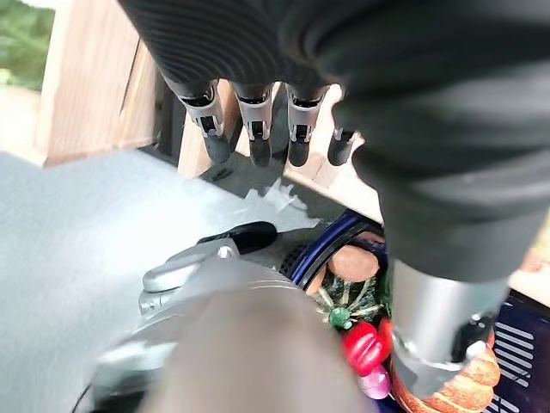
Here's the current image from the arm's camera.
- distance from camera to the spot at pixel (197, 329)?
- 149 mm
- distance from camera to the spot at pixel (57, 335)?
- 615 mm
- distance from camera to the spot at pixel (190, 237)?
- 649 mm
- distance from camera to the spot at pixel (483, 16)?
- 39 mm
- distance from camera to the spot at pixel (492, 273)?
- 61 mm
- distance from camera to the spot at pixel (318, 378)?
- 131 mm
